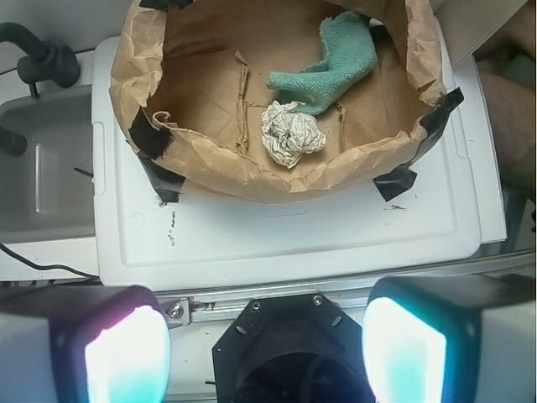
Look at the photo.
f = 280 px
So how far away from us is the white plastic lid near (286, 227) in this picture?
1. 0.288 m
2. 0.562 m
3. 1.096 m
1
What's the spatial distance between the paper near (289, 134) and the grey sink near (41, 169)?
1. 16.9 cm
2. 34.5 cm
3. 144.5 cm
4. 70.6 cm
2
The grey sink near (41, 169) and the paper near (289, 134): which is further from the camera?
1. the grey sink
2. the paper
1
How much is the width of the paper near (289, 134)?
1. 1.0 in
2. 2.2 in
2
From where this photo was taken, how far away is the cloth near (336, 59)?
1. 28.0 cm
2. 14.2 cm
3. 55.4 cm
1
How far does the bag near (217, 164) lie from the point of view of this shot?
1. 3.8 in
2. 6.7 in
2
